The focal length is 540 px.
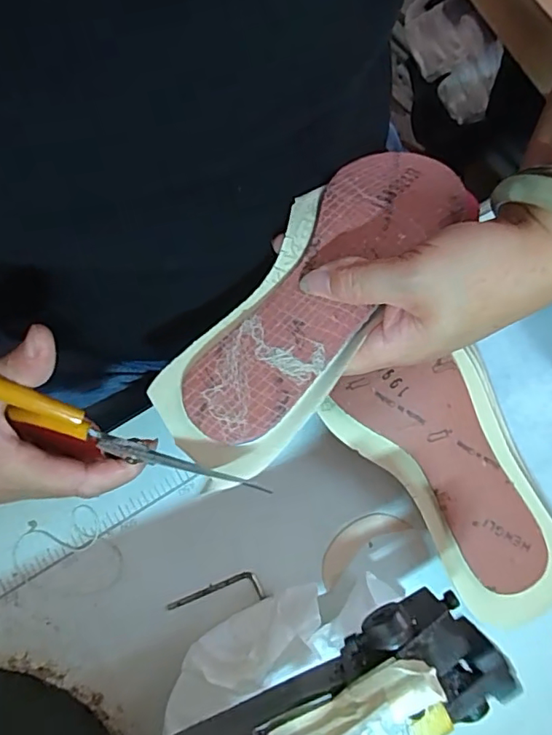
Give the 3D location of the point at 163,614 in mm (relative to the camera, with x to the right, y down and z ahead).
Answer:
(-81, 178, 389)

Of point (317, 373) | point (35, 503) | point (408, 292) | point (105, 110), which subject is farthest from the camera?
point (35, 503)

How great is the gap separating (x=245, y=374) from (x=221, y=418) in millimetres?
26

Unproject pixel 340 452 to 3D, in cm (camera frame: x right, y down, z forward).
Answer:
(4.9, 6.5, 41.4)

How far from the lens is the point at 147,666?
38.5 cm

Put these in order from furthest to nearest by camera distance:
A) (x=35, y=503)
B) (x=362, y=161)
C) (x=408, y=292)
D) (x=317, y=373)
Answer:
(x=35, y=503)
(x=362, y=161)
(x=317, y=373)
(x=408, y=292)

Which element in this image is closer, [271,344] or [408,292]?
[408,292]

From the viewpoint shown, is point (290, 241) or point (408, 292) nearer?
point (408, 292)

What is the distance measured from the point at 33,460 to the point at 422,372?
235 millimetres

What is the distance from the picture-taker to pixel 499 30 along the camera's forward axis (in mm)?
607

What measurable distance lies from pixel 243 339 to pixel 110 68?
0.220 m

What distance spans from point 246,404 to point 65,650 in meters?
0.258

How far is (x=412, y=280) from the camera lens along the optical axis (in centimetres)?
25.0

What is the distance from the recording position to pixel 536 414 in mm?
406

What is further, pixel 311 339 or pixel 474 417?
pixel 474 417

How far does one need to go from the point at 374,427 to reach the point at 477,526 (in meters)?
0.096

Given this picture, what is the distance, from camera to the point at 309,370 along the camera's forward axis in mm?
280

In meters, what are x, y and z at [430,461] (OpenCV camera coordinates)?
(0.101, 0.061, 0.353)

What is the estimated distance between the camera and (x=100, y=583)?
39.6 cm

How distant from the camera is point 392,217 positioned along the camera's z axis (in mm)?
296

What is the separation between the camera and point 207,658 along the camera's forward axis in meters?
0.352

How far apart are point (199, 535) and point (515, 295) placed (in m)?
0.276

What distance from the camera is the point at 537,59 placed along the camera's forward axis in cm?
58.3
